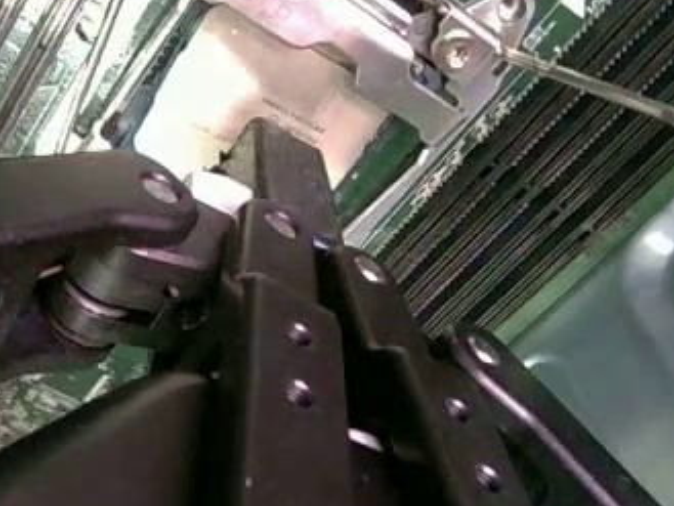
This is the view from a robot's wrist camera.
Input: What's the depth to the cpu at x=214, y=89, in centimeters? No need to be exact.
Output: 16
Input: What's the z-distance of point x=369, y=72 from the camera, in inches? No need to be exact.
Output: 6
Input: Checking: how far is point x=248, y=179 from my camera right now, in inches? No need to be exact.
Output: 6
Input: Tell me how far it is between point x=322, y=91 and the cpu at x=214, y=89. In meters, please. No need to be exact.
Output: 0.02
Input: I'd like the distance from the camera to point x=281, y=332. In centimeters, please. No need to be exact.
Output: 9
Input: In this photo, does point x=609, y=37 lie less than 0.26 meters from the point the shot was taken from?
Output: yes
